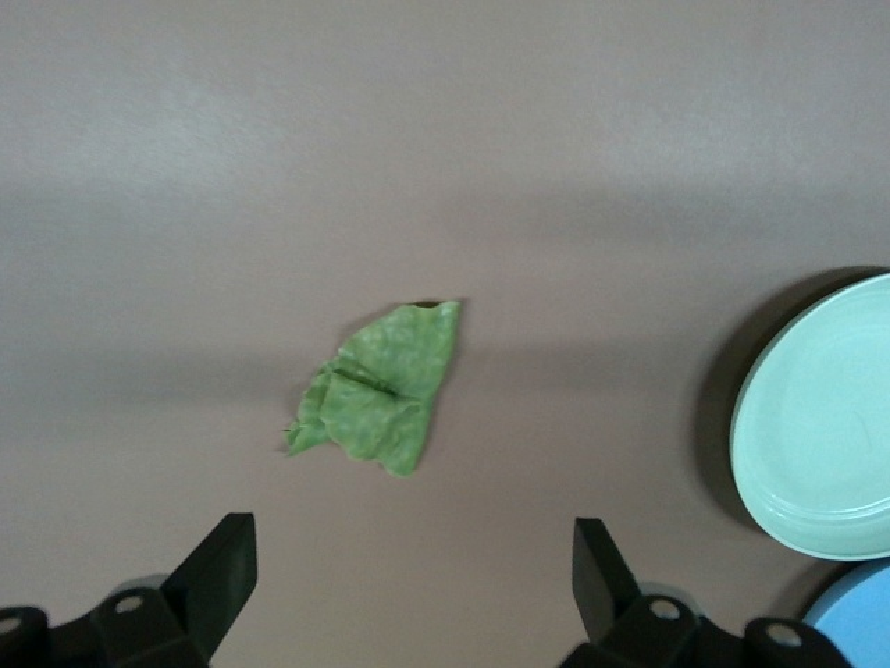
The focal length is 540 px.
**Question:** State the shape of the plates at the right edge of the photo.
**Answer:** round

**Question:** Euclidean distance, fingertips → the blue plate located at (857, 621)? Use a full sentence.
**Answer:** The blue plate located at (857, 621) is located 412 millimetres from the end effector's fingertips.

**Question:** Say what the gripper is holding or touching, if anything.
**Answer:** nothing

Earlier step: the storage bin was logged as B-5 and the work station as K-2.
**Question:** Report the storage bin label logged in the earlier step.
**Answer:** B-5

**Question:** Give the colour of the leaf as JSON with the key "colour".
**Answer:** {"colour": "green"}

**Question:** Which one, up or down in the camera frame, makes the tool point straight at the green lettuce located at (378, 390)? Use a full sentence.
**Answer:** In the wrist camera frame, the gripper points at the green lettuce located at (378, 390) by going up.

